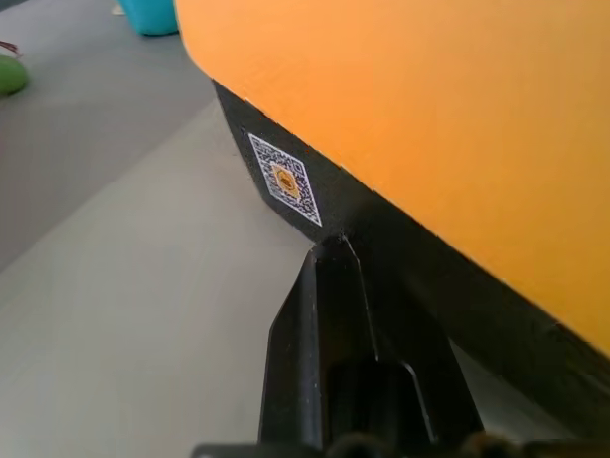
> what is distance between pixel [580, 372] and pixel [249, 121]
Use cm. Leave out the unit.
8.1
> between pixel [558, 441] and pixel [524, 425] which is further from camera
pixel [524, 425]
> How far is pixel [429, 327] from me, looking through this camera, in cm? Leave out the unit.
6.7
> Distance of pixel [429, 327] relative to pixel [570, 155], in cm? Leave out the unit.
3.5
> How much distance lies between pixel [524, 425] and pixel [282, 92], point to point, in cm? Leave out the unit.
8.3
> Next: pixel [570, 155] or pixel [282, 92], which is closer to the camera?
pixel [570, 155]
> How far is pixel [580, 372] from where the picture was taken, in cm? Leave out the unit.
6.4
> What's the distance from my viewpoint to pixel [249, 121], in cm? Leave out the unit.
9.2
